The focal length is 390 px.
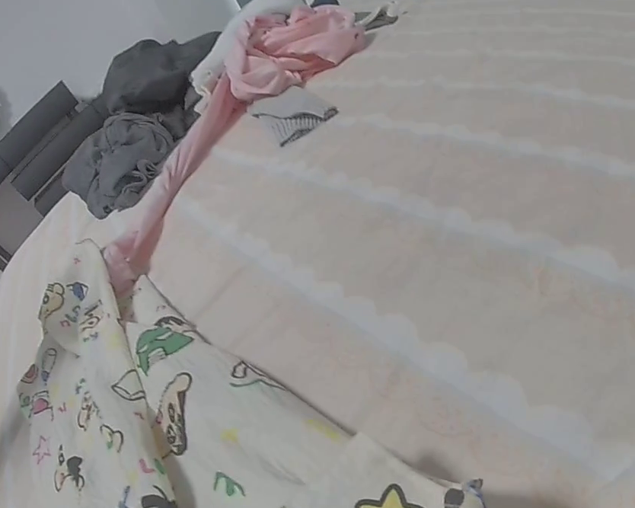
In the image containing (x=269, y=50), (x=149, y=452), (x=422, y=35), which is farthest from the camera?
(x=269, y=50)

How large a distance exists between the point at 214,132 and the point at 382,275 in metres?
0.441

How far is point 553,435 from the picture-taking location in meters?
0.111

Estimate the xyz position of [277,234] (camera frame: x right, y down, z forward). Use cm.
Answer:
(-2.9, -1.4, 30.0)

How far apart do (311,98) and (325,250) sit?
274mm

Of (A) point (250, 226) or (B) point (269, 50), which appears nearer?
(A) point (250, 226)

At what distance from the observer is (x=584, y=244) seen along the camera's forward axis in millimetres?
158

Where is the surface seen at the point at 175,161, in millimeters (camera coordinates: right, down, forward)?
(-183, -118, 522)

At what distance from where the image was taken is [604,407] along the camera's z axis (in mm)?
106

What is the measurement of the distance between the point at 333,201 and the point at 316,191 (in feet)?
0.091

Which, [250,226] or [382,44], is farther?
[382,44]

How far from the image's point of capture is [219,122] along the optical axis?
1.914 ft

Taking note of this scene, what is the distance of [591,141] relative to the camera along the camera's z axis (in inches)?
8.12

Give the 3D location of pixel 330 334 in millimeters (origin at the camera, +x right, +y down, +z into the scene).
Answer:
(6, 41, 204)

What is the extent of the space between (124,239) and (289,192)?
0.186 m

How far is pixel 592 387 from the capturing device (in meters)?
0.113

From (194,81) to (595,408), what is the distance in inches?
27.10

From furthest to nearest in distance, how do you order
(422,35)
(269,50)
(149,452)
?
(269,50) → (422,35) → (149,452)

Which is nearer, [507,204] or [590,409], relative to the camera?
[590,409]

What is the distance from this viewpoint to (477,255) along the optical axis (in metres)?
0.189

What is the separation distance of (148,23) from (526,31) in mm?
2575

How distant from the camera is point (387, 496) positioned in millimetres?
104

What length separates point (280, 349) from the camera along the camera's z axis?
21.6cm
